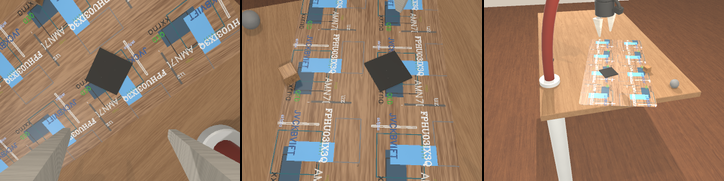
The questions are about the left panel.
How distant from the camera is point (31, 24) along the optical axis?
25.8cm

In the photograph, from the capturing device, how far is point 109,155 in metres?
0.340

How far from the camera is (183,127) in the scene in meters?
0.335

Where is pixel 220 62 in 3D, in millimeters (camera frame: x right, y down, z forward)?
(187, -55, 305)

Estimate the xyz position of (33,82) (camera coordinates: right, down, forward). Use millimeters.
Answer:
(-179, -17, 285)

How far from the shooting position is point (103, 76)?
29.0 centimetres

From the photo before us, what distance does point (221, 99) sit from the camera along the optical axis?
325 millimetres

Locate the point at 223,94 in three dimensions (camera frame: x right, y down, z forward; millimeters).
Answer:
(201, 8, 323)

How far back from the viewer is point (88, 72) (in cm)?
28.9

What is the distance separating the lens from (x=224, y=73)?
31.2 cm

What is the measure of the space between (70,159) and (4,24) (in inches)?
12.20

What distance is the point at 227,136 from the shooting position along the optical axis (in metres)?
0.323

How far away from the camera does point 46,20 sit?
25.8cm
